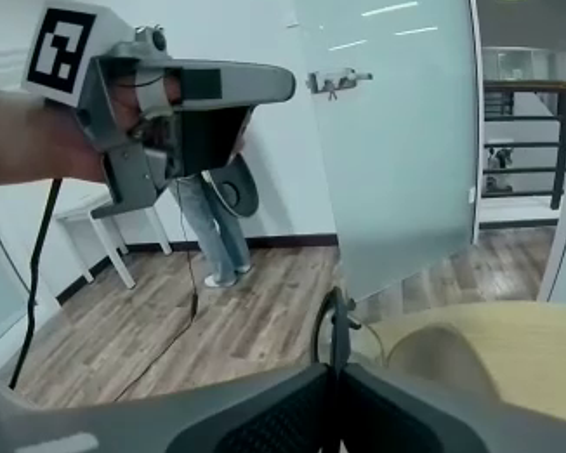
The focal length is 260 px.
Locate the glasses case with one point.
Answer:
(447, 356)

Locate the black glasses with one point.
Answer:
[330, 318]

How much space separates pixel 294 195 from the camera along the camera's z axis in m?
1.798

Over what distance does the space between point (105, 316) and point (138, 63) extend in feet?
7.185

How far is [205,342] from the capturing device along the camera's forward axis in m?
1.315

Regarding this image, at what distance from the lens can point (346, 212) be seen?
3.536 feet

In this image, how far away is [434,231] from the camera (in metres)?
1.258

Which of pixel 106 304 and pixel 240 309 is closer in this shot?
pixel 240 309

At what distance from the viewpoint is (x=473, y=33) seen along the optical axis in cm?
91.1

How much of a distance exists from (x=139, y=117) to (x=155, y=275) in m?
2.287

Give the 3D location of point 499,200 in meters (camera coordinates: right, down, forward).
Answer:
(1.578, -0.214, 1.528)

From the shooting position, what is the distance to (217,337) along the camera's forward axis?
1332 millimetres

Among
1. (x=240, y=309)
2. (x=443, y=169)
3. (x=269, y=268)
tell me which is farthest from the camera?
(x=269, y=268)

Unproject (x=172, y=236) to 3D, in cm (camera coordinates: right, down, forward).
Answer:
(-104.2, 9.2, 245.7)

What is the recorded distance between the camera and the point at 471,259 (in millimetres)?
1280

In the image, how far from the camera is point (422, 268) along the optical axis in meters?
1.320

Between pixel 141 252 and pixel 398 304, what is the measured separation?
8.557 ft

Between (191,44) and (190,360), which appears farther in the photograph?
(191,44)

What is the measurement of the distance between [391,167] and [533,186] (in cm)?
140.3
